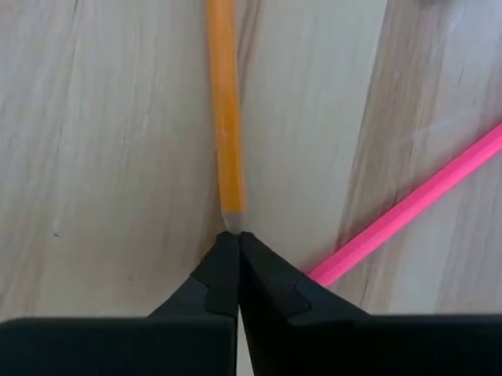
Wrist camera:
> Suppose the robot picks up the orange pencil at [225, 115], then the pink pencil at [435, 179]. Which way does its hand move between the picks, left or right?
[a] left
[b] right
b
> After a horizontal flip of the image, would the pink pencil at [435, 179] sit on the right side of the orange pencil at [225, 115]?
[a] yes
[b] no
b
